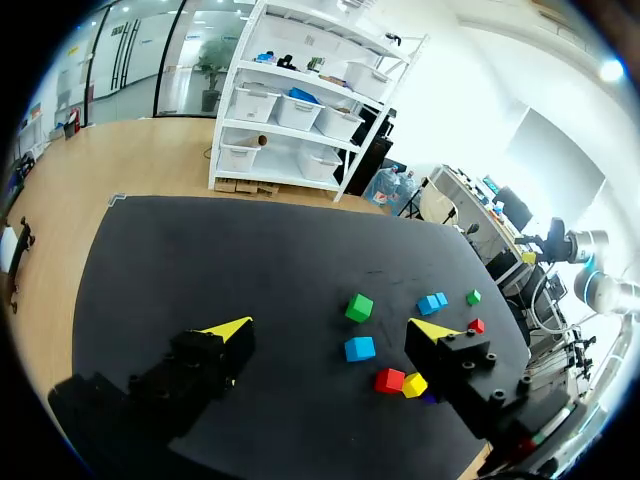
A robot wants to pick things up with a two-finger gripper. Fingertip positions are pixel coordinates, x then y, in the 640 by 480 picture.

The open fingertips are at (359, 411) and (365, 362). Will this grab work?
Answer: No

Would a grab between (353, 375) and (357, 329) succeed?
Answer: Yes

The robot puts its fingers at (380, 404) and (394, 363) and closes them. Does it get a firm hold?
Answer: Yes

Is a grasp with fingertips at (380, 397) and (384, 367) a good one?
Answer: Yes

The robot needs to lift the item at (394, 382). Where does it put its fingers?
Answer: [[380, 404], [388, 361]]

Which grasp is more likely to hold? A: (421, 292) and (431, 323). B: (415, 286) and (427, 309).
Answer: A

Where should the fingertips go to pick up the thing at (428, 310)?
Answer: [[425, 295], [435, 316]]

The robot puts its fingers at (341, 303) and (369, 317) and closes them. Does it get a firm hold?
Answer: Yes

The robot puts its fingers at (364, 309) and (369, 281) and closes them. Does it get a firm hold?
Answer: No

